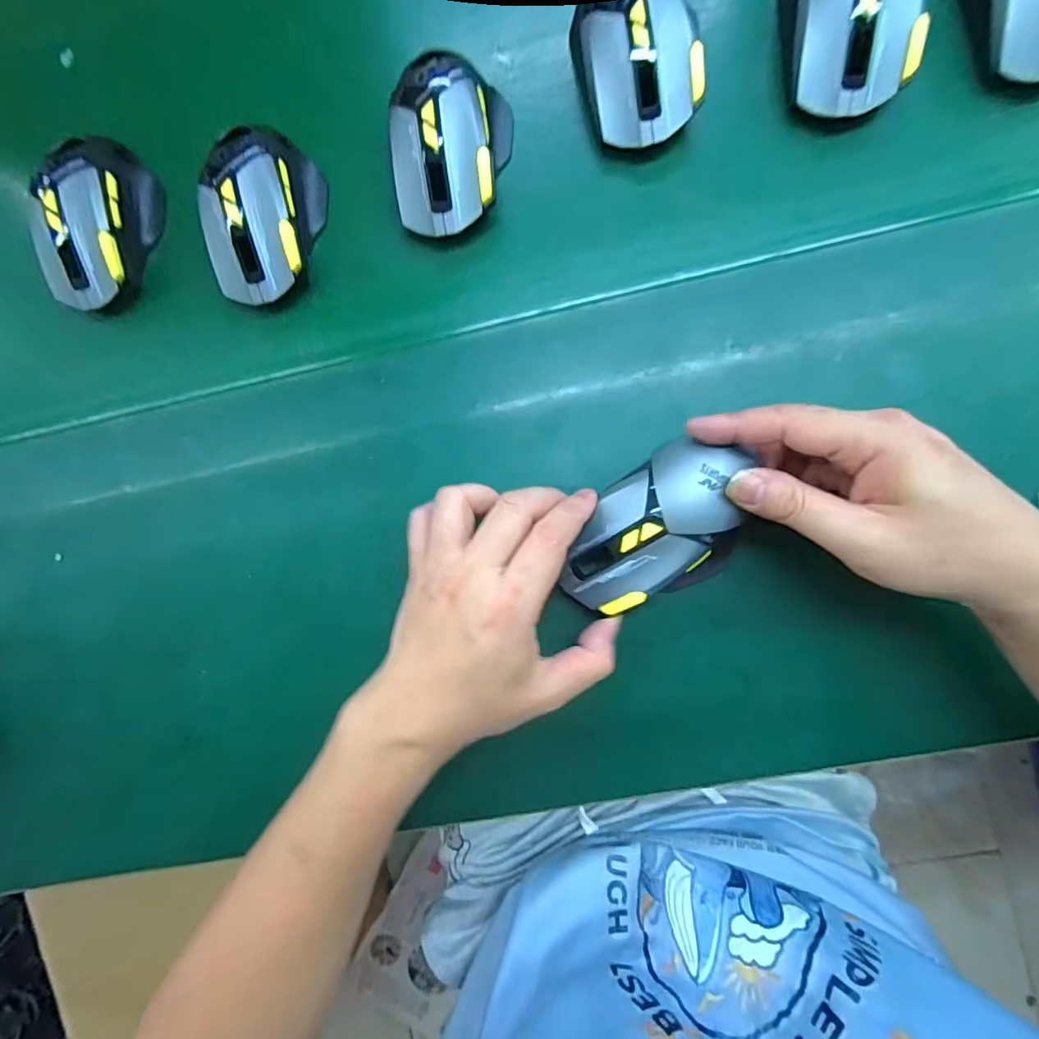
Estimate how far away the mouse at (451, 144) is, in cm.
31.1
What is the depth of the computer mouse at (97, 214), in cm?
32.8
